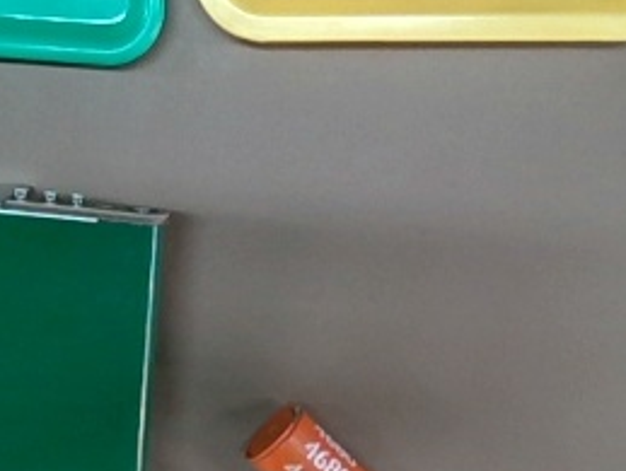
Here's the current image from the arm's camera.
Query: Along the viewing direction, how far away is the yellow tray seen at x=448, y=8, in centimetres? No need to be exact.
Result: 51 centimetres
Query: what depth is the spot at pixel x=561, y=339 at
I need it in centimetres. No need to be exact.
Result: 56 centimetres
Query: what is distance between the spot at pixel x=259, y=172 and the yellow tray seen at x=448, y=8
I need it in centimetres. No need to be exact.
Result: 14 centimetres
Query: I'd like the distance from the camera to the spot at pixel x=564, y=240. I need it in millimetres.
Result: 554 millimetres
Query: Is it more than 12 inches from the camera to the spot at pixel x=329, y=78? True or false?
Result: true
